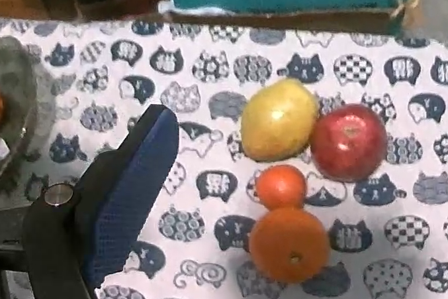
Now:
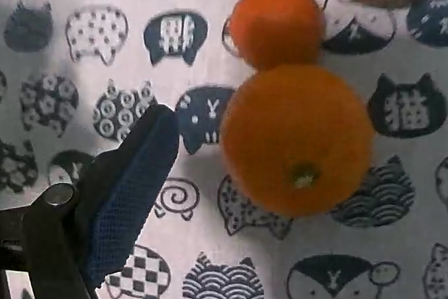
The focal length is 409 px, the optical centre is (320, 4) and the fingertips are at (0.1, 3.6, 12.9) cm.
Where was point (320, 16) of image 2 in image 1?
[304, 184]
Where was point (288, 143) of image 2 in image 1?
[289, 238]
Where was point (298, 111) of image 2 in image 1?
[294, 228]
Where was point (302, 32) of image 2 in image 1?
[294, 191]
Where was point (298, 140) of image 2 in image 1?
[295, 237]
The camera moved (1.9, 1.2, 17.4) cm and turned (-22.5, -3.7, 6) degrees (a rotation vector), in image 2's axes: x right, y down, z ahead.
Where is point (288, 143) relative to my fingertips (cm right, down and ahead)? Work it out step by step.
In image 1: (289, 238)
Lens distortion: too large to triangulate
Depth by eye ≈ 14.1 cm
Right of the camera ≈ -1.1 cm
Down from the camera ≈ 5.0 cm
Offset = (right, down, depth) − fingertips = (-1.1, 5.0, 14.1) − (0.1, 3.6, 12.9) = (-1.2, 1.4, 1.2) cm
Between the fingers? maybe
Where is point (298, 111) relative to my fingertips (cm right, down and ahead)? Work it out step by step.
In image 1: (294, 228)
Lens distortion: too large to triangulate
Depth by eye ≈ 14.7 cm
Right of the camera = (x − centre x) × depth ÷ focal length = (298 − 320) × 14.7 ÷ 409 = -0.8 cm
Down from the camera = (y − centre y) × depth ÷ focal length = (111 − 4) × 14.7 ÷ 409 = 3.8 cm
Offset = (right, down, depth) − fingertips = (-0.8, 3.8, 14.7) − (0.1, 3.6, 12.9) = (-0.9, 0.2, 1.8) cm
Between the fingers? no
